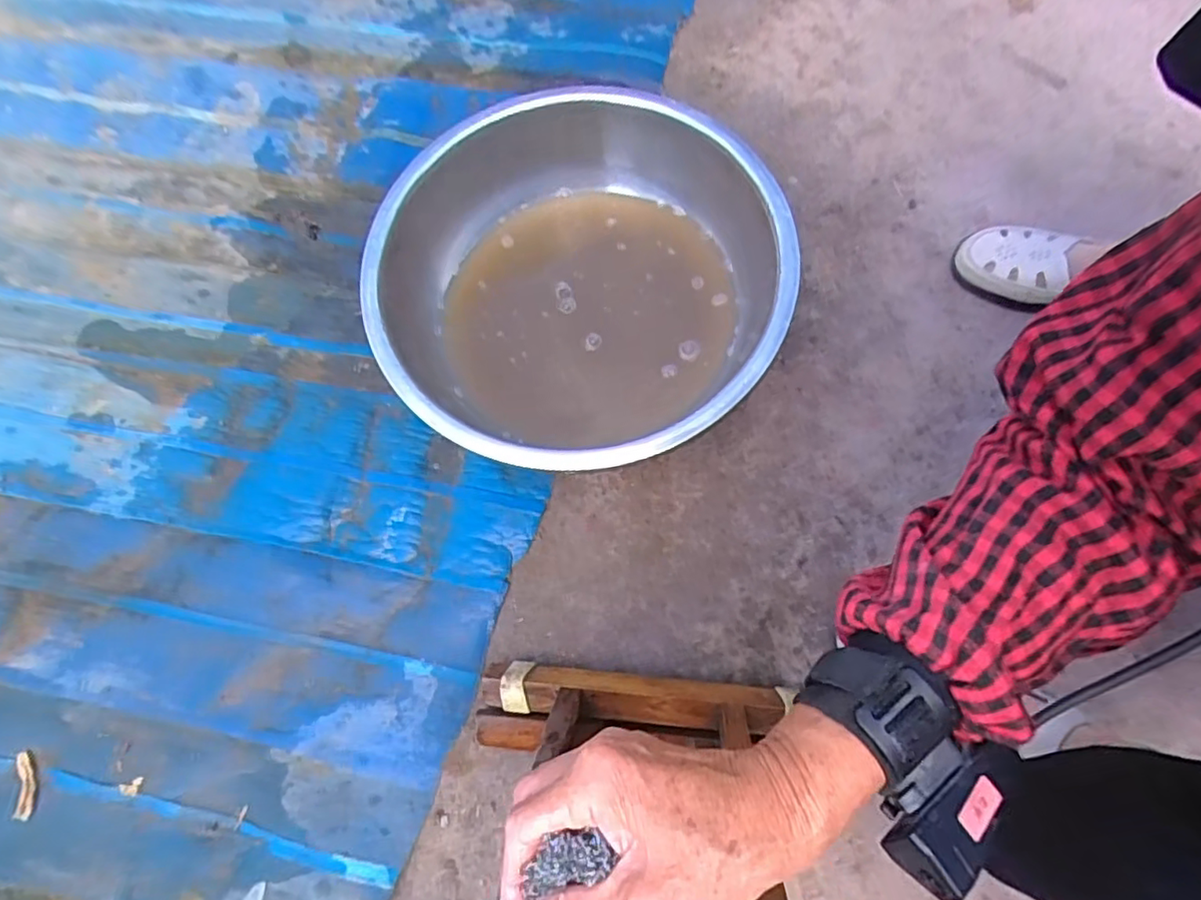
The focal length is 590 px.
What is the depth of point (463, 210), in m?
0.53
